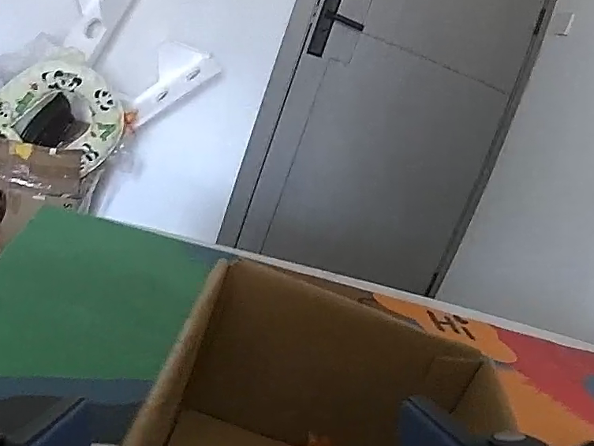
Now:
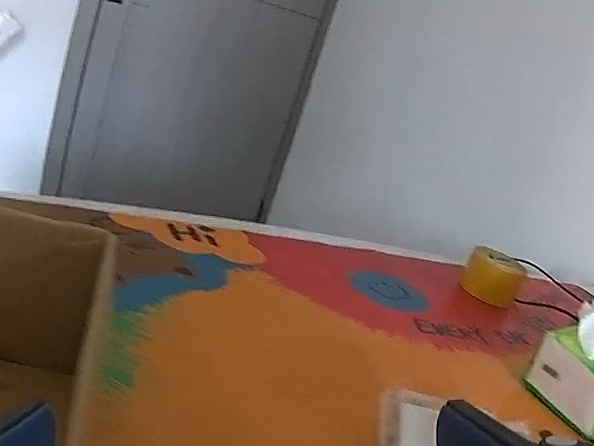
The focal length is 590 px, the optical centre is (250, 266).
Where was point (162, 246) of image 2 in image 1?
[429, 336]
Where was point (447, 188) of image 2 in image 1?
out of view
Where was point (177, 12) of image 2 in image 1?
[374, 73]
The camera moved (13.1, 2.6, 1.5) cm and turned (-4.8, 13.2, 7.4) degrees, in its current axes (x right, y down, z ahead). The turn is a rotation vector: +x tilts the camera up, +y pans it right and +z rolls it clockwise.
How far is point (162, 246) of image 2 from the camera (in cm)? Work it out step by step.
In image 1: (429, 336)
Lens distortion: too large to triangulate
Depth: about 56.2 cm
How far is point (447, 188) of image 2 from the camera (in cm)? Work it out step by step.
In image 1: out of view, so can't triangulate
Depth: about 135.5 cm
